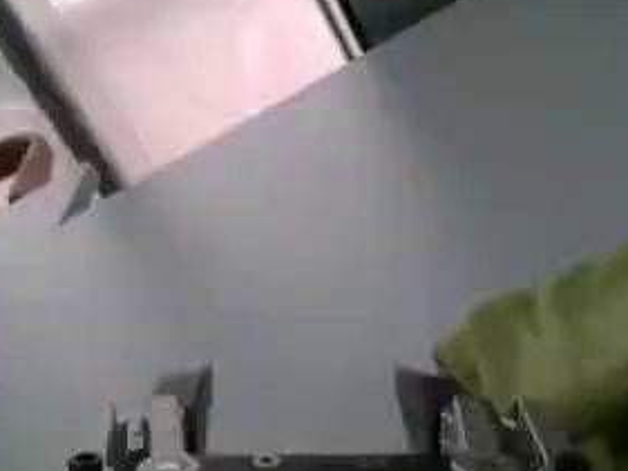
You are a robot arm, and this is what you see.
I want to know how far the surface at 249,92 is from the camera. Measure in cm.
about 179 centimetres
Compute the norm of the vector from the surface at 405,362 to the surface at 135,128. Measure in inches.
about 65 inches
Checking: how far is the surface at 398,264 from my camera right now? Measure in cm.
about 34 centimetres
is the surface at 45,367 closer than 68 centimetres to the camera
yes
